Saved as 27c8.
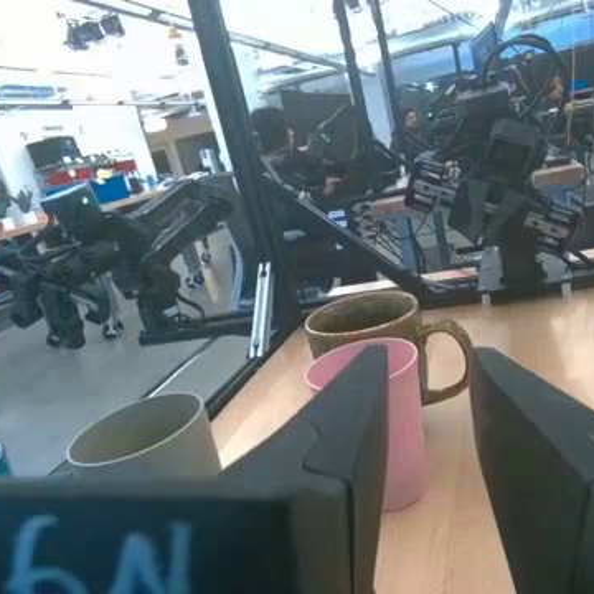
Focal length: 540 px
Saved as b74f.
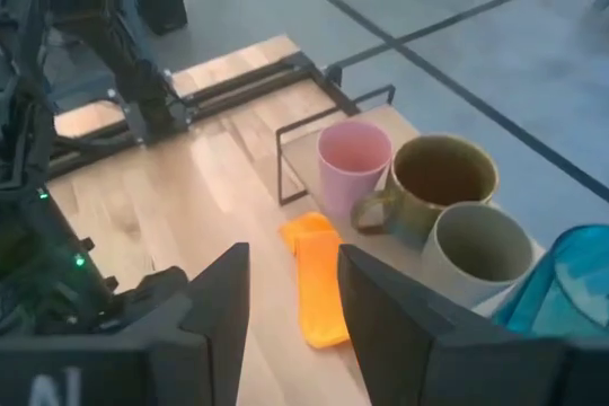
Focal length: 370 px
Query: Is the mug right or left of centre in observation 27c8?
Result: left
